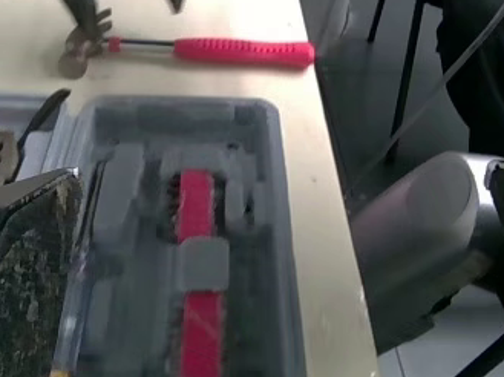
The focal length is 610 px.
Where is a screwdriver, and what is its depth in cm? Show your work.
Location: (288, 55)
Endpoints: (107, 44), (314, 57)
Apparent size = sqrt((314 - 107)^2 + (57 - 44)^2) = 207 px
Physical size ≈ 14.5 cm
Depth = focal length * physical size / apparent size = 610 * 14.5 / 207 = 42.7 cm
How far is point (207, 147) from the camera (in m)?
0.332
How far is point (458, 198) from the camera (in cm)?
41.1
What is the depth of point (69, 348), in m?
0.245
